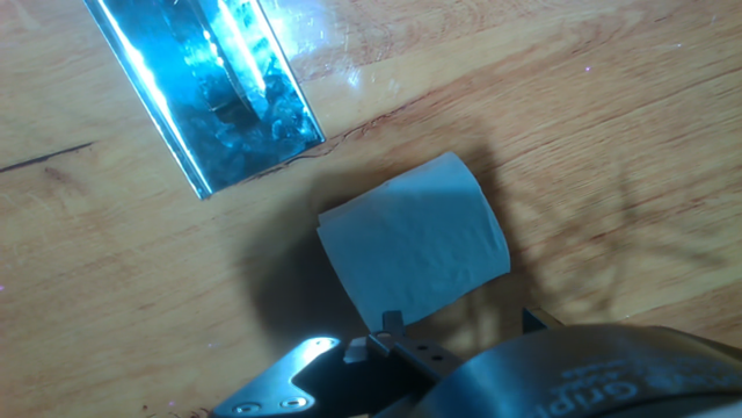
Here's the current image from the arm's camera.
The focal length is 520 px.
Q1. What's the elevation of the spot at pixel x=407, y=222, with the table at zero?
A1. 8.4 cm

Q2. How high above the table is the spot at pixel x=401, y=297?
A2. 9.1 cm

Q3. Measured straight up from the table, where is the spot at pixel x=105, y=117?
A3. 0.0 cm

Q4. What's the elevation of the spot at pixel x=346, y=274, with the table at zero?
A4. 8.9 cm

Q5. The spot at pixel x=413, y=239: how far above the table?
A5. 8.8 cm

